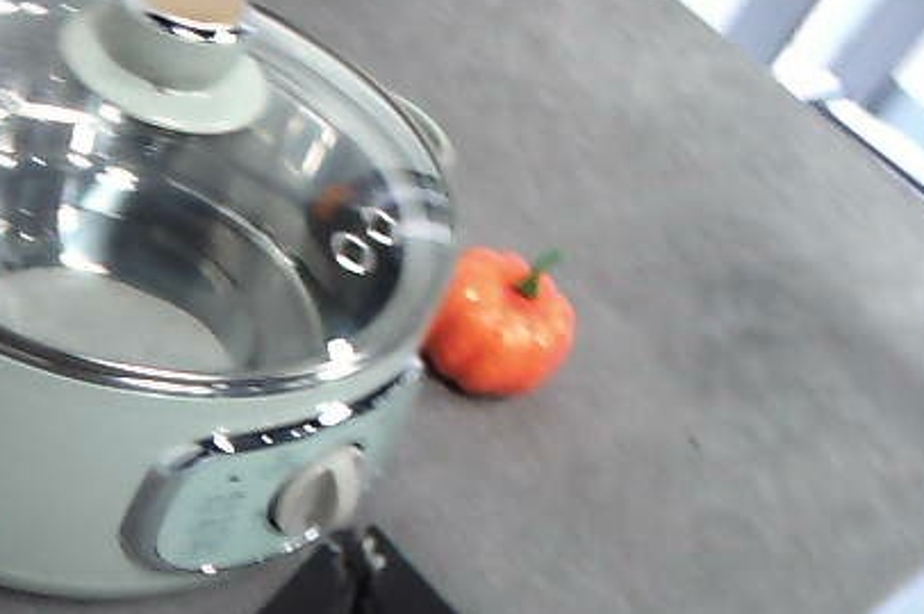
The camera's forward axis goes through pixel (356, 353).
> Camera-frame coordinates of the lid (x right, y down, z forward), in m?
[-0.100, -0.086, 0.469]
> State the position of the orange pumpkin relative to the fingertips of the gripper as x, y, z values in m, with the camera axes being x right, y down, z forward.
[0.076, -0.039, 0.392]
